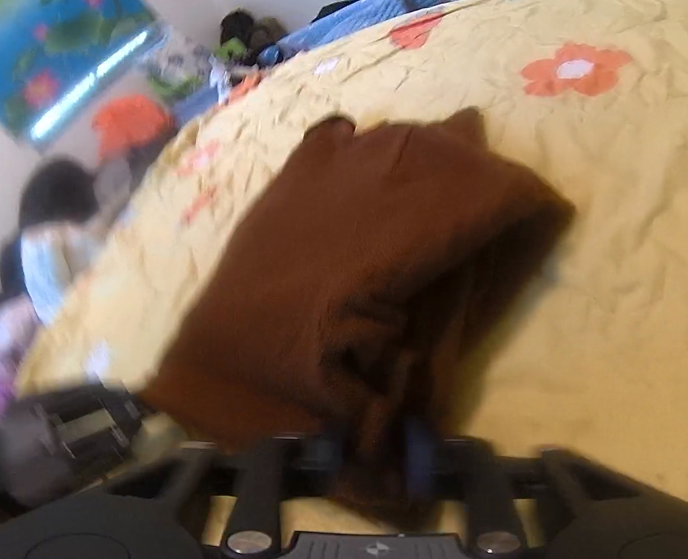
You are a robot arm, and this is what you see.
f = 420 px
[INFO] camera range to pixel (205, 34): 253.6 cm
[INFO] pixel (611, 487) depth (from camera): 6.1 cm
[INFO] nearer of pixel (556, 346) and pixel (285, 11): pixel (556, 346)
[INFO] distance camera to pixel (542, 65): 29.8 cm
